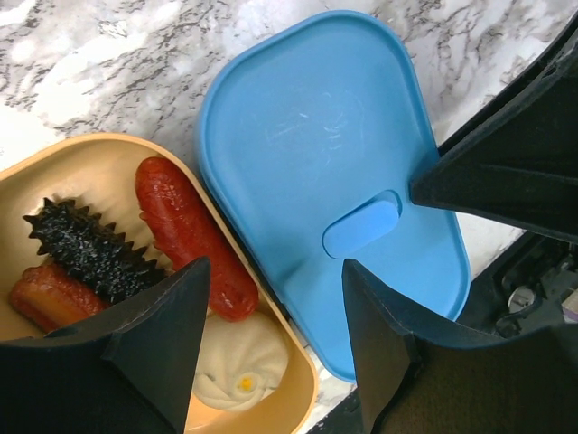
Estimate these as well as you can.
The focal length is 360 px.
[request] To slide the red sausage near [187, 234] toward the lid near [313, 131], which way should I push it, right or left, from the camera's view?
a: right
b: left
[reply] a
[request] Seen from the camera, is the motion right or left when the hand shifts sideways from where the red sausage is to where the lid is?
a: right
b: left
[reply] a
